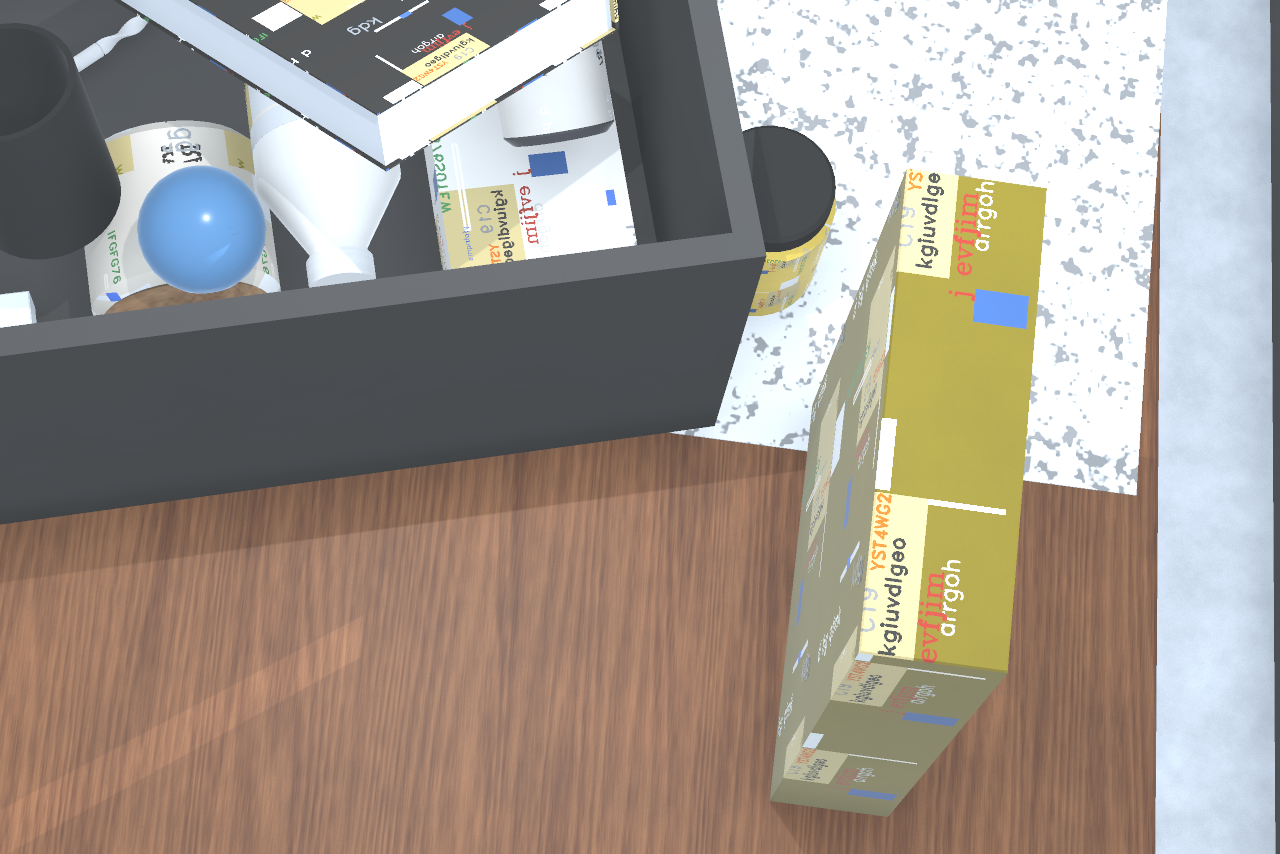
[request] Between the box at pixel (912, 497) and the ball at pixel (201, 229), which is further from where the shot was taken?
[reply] The ball is further.
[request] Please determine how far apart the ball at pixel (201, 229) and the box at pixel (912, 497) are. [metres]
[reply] Estimated: 0.35m.
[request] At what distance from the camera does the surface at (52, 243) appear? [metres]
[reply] 1.26m, roughly.
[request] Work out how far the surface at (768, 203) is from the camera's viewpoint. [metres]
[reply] Depth: 1.30m.
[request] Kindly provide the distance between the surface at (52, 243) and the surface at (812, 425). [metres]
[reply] Approximately 0.37m.
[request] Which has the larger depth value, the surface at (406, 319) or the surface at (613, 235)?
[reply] The surface at (613, 235) sits farther back.
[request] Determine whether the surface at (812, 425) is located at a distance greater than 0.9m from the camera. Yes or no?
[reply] Yes.
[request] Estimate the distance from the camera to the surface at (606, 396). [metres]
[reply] 1.29m, roughly.
